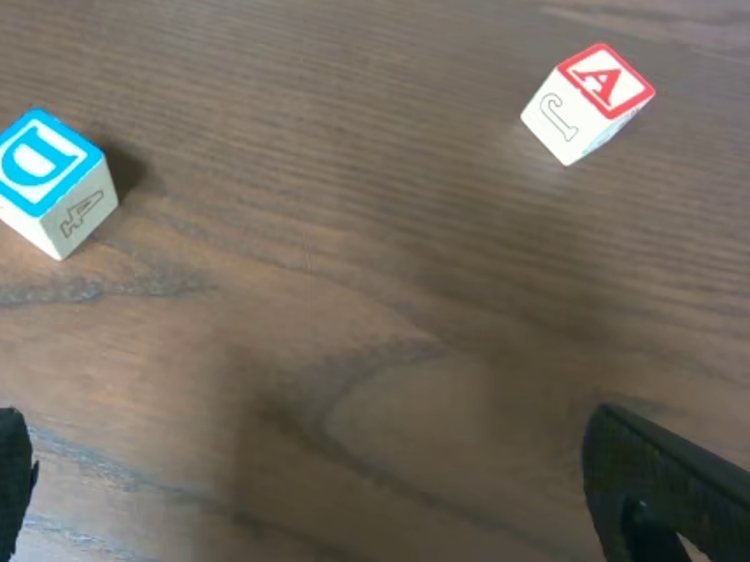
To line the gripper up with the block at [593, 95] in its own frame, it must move 3.5 cm up.
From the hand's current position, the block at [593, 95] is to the right.
